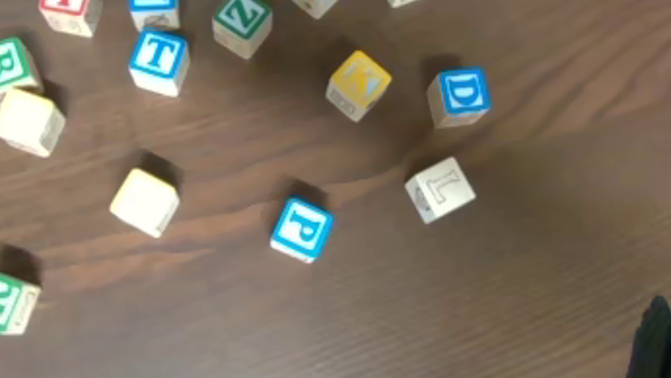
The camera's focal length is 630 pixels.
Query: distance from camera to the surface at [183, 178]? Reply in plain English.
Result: It's about 41.6 cm away.
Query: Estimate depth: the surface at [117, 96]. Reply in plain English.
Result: Maybe 42.2 cm.
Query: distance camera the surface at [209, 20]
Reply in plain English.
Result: The camera is 44.3 cm from the surface at [209, 20].
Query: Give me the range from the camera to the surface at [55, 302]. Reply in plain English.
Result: It's 38.8 cm away.
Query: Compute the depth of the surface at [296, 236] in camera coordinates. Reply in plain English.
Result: About 38.7 cm from the camera.
